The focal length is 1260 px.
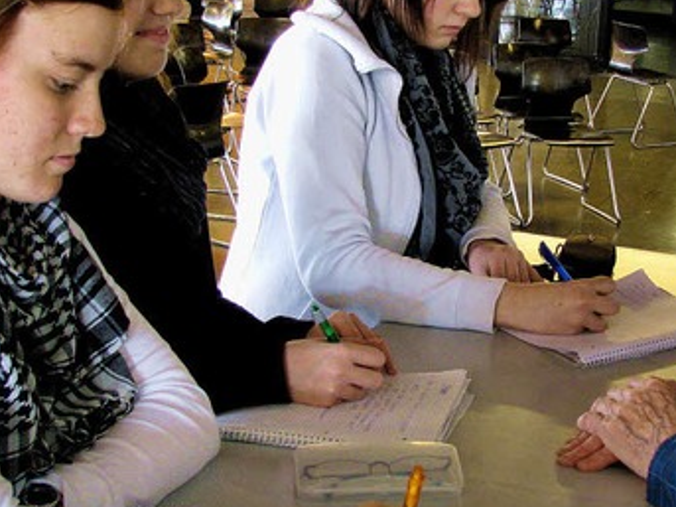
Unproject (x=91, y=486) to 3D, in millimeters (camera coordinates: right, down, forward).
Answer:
(-262, 249, 1382)

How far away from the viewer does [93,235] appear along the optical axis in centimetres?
178

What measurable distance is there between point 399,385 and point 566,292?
1.39 ft

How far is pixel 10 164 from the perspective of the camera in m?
1.28

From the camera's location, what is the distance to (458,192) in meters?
2.54

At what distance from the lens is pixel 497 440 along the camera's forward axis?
5.58 ft

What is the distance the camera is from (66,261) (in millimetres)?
1487

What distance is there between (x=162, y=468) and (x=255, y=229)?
3.27 feet

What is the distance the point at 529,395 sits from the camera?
6.17 feet

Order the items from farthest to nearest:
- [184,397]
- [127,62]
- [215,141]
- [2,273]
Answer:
[215,141] → [127,62] → [184,397] → [2,273]

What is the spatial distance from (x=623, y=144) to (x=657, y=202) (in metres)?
1.76

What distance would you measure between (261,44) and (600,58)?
221 inches

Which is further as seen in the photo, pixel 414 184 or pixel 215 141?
pixel 215 141

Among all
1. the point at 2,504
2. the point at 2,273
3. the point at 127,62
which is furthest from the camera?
the point at 127,62

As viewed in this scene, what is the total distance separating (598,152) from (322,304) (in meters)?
6.93

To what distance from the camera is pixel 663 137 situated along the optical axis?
950 cm

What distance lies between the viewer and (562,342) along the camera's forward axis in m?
2.08

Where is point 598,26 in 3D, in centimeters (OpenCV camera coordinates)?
(271, -237, 1293)

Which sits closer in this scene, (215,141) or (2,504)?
(2,504)

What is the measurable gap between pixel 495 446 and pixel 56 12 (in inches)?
31.7

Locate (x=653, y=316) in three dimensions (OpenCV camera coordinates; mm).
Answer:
(565, 114, 2219)

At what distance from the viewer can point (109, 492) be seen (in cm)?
140

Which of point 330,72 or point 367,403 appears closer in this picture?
point 367,403
